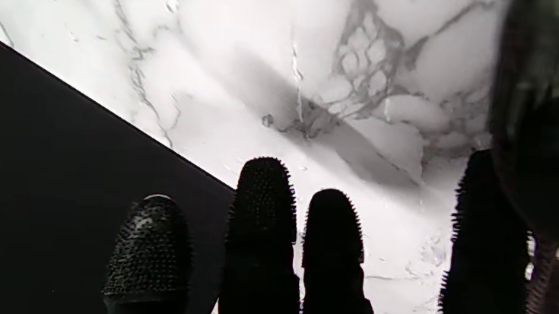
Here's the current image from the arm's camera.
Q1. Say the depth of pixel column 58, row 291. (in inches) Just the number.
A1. 6.7

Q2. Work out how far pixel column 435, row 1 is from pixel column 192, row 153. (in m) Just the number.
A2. 0.140

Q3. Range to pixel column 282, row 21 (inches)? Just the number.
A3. 4.9

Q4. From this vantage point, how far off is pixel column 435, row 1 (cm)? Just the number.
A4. 10.0

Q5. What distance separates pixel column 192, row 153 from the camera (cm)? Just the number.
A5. 20.9

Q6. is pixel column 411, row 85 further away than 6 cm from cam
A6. Yes

